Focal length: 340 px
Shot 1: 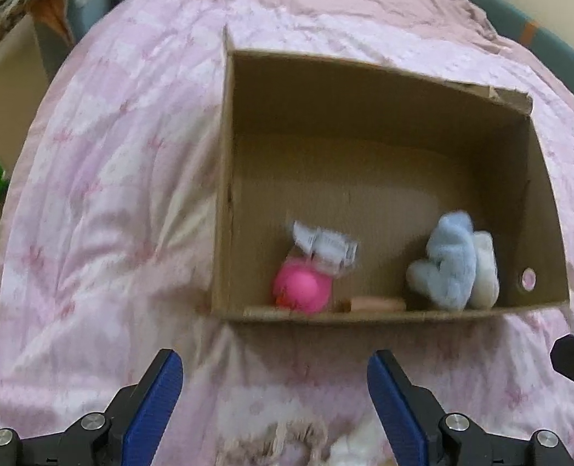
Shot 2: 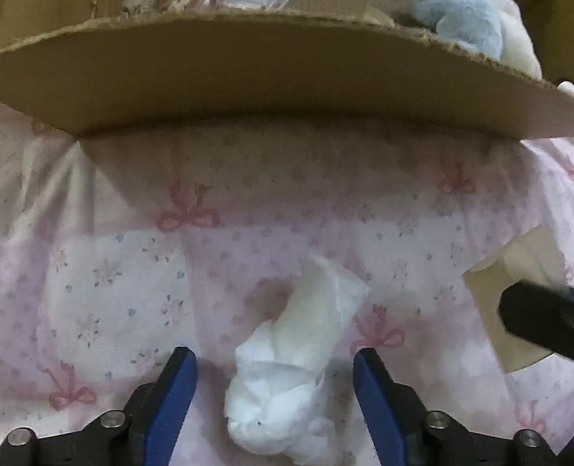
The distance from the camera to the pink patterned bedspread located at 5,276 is 10.4 cm.
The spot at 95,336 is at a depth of 11.0 cm.
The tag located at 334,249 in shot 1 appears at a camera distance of 26.7 cm.
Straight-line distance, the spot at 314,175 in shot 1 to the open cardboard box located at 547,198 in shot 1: 22.4 cm.
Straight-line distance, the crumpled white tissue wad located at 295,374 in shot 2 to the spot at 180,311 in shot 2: 5.0 cm.
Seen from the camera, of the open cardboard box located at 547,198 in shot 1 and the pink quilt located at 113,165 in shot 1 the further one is the pink quilt.
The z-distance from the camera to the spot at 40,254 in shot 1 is 25.6 cm.
